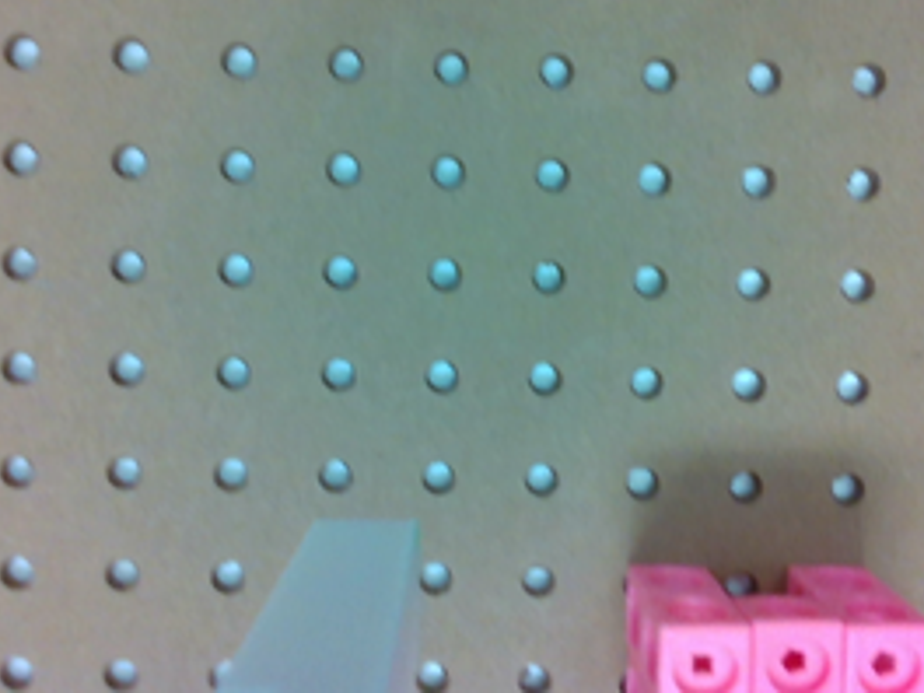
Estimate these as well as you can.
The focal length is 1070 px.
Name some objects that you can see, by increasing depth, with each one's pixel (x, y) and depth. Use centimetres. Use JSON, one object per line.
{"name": "pink plastic toy brick", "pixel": [687, 635], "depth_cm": 22.6}
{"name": "pink plastic toy brick", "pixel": [796, 642], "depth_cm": 22.8}

